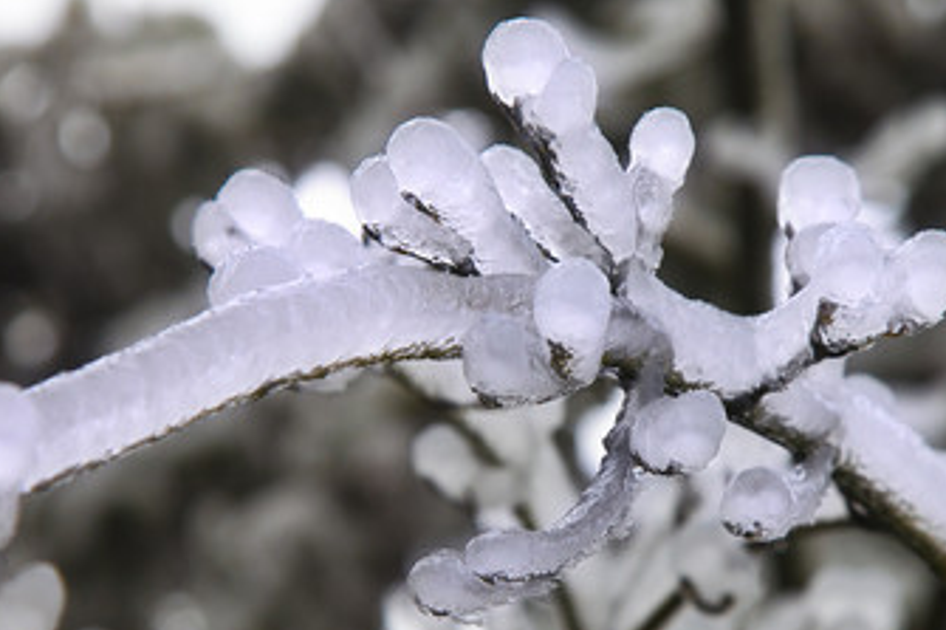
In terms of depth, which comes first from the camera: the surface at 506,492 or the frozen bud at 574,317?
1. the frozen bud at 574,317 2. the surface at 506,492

1

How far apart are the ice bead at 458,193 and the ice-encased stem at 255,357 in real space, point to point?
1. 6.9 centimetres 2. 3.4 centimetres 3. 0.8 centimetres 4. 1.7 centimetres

2

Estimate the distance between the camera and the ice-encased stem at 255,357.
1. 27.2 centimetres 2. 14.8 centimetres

1

